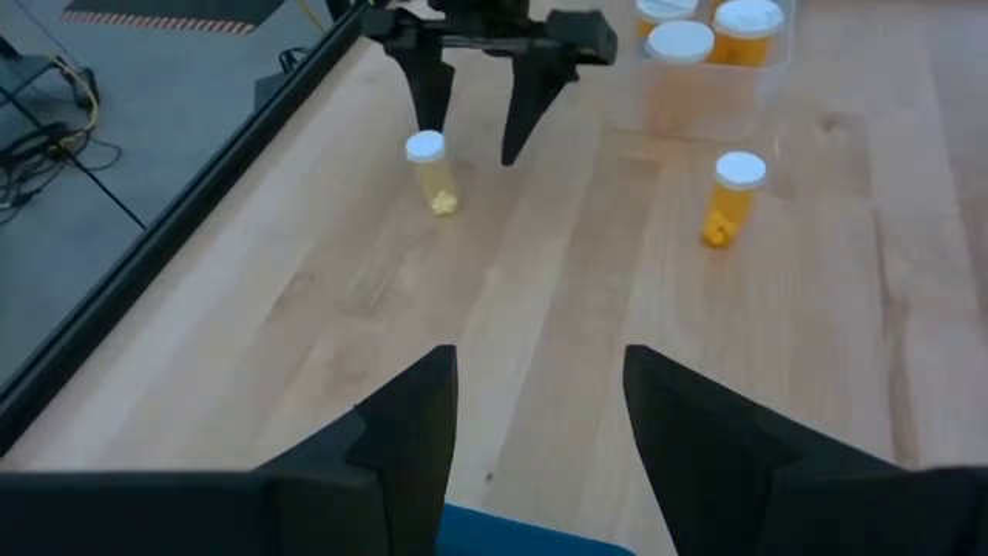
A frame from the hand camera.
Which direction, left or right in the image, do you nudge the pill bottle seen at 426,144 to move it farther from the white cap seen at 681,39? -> left
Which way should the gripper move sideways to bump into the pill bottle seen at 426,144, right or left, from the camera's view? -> left
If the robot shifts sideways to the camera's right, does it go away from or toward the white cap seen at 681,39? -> toward
